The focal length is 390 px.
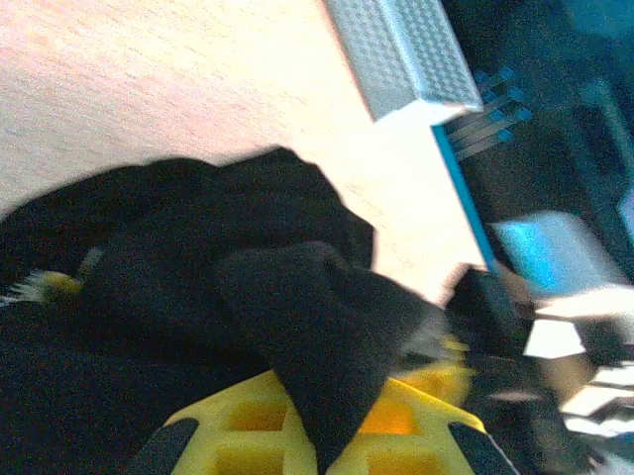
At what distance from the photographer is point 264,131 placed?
1.385ft

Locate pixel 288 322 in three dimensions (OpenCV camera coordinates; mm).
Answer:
(-6, 19, 88)

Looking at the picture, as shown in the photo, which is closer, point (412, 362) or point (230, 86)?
point (412, 362)

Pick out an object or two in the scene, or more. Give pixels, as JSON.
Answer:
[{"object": "t-shirt", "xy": [198, 287]}]

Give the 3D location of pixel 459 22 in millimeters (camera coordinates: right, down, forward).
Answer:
(249, -377, 669)

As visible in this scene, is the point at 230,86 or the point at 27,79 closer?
the point at 27,79

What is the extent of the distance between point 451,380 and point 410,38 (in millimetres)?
681

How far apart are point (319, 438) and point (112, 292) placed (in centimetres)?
20.0

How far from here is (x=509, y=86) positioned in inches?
25.04

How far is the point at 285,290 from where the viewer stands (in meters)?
0.095

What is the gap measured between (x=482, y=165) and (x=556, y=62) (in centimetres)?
18.9

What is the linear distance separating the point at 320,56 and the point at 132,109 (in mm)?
292

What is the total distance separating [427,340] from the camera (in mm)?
174

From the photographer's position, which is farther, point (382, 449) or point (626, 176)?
point (626, 176)

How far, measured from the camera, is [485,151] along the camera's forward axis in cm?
68.5

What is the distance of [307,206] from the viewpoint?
353 mm

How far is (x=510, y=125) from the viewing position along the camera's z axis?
648 mm

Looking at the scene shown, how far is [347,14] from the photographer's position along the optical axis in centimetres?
55.1
